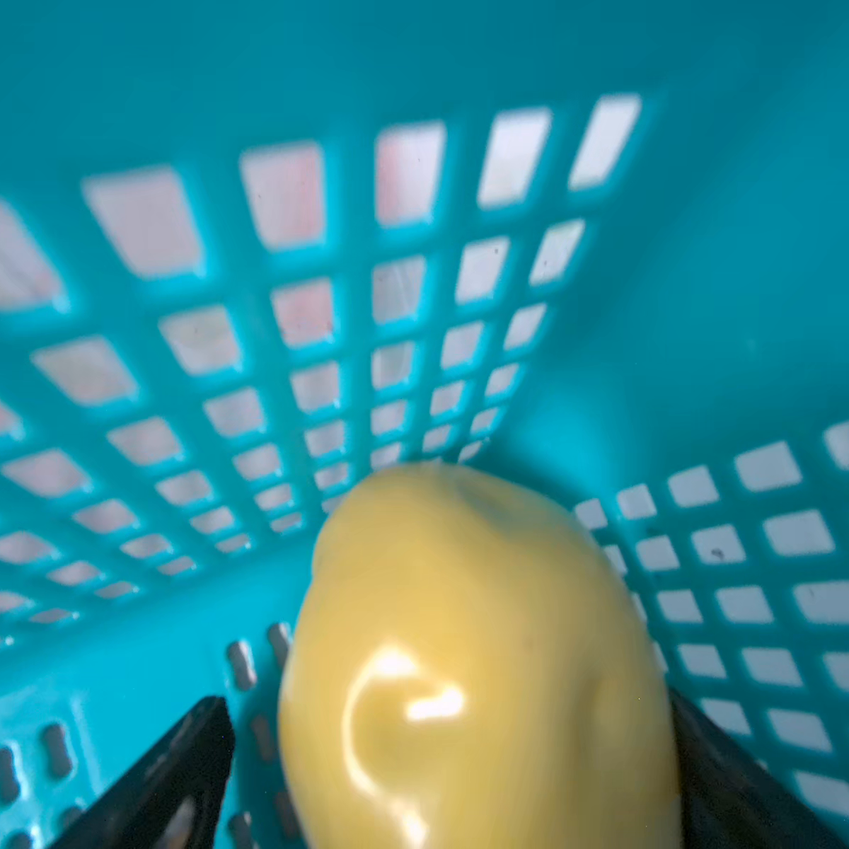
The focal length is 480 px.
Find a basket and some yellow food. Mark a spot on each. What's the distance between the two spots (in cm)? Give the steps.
Basket: pixel (756, 308), depth ~ 6.8 cm
Yellow food: pixel (473, 705), depth ~ 6.5 cm
Difference in the image plane ~ 6.5 cm
Depth difference = 6.8 - 6.5 = 0.3 cm
Total distance = sqrt(difference in the image plane**2 + depth difference**2) = sqrt(6.5**2 + 0.3**2) = 6.5 cm
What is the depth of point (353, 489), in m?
0.09
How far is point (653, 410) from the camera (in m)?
0.09
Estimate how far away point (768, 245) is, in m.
0.06
